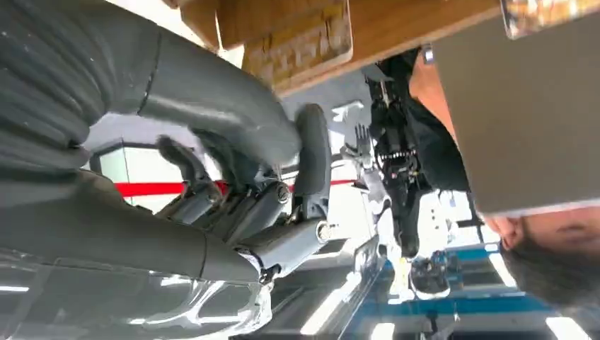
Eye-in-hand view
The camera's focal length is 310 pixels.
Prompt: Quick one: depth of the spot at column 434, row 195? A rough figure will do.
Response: 190 centimeters

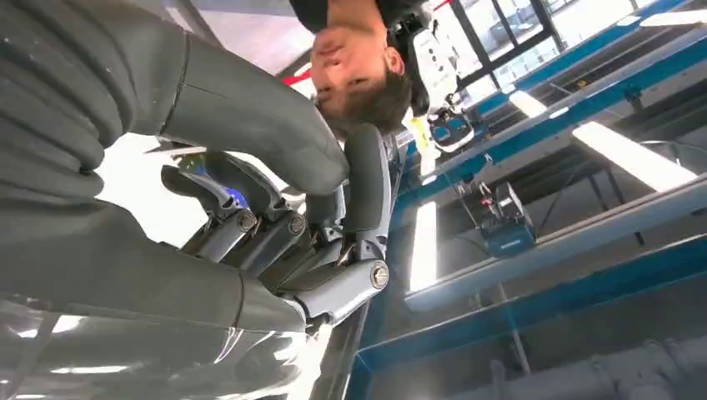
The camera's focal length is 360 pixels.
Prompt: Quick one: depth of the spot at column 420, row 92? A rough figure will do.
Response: 189 centimeters

